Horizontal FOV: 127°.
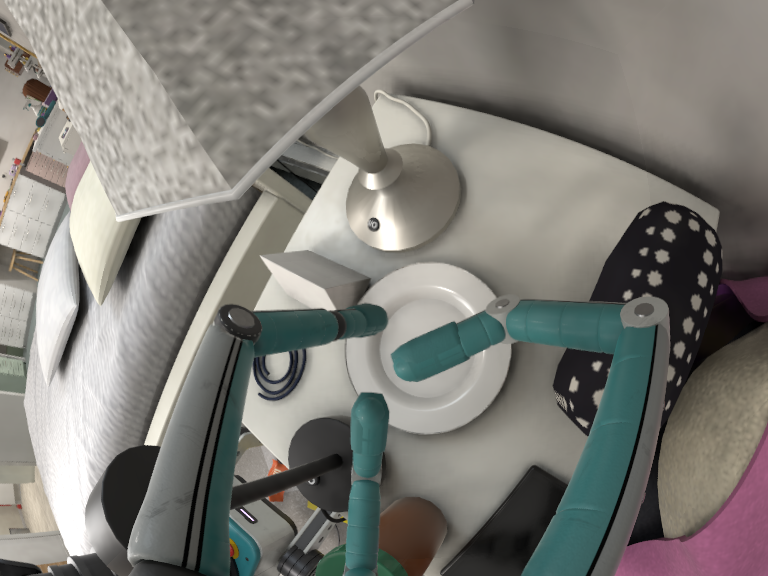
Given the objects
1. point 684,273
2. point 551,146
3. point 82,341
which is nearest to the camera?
point 684,273

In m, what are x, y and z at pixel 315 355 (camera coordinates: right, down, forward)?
(-0.071, 0.070, 0.347)

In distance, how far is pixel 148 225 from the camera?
2.437 ft

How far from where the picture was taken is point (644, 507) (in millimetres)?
217

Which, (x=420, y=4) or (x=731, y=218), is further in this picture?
(x=731, y=218)

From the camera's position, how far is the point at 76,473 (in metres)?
0.759

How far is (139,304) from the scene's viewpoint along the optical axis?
698mm

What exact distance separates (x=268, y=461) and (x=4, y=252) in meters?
4.954

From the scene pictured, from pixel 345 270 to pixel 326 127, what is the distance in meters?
0.163

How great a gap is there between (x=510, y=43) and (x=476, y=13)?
0.041 m

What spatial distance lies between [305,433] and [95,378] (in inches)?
35.62

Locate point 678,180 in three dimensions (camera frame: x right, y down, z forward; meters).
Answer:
(0.307, -0.112, 0.256)

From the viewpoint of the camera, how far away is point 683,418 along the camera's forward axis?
0.588ft

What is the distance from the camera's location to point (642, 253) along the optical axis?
14.8 centimetres

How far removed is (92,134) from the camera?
0.323 ft

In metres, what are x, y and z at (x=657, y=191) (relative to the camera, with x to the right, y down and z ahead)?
(0.257, -0.091, 0.245)

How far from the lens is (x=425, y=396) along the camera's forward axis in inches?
11.39

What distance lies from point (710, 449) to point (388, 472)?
270 mm

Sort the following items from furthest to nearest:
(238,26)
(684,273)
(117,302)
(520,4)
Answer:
(117,302) → (520,4) → (684,273) → (238,26)

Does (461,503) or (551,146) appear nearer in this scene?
(461,503)

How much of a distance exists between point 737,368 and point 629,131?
0.233 meters

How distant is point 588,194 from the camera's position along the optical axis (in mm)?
273

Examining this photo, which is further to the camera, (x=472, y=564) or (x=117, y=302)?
(x=117, y=302)
